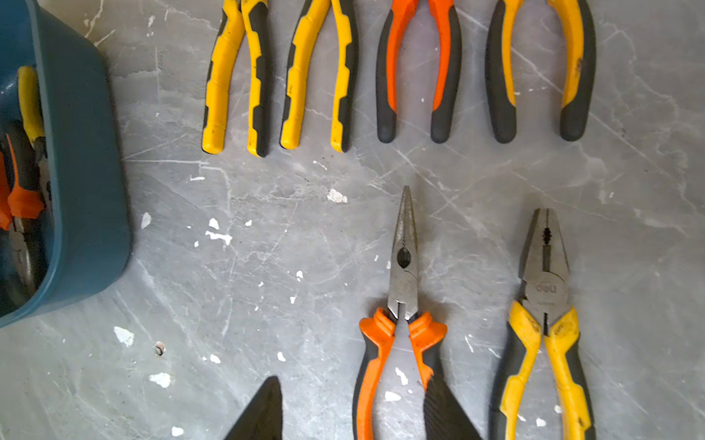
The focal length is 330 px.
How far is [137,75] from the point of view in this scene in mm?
286

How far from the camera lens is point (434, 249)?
0.712ft

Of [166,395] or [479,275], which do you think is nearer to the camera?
[479,275]

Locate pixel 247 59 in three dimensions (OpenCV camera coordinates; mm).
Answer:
(-85, -121, 261)

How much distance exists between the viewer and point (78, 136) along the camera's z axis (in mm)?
237

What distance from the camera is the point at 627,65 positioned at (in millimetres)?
199

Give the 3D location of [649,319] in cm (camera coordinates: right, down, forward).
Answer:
(16.5, 5.1, 18.9)

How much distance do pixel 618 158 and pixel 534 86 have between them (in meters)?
0.063

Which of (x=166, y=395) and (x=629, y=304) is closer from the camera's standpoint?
(x=629, y=304)

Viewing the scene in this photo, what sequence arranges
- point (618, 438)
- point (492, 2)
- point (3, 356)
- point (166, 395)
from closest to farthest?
1. point (618, 438)
2. point (492, 2)
3. point (166, 395)
4. point (3, 356)

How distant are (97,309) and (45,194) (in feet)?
0.354

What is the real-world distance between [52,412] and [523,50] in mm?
450

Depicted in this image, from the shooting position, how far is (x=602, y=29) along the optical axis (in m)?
0.204

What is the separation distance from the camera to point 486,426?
0.204 m

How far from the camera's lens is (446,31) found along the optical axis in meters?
0.208

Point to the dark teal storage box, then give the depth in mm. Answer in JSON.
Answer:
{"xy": [84, 140], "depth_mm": 241}

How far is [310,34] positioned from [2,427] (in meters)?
0.410

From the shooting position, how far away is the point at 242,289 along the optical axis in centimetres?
24.6
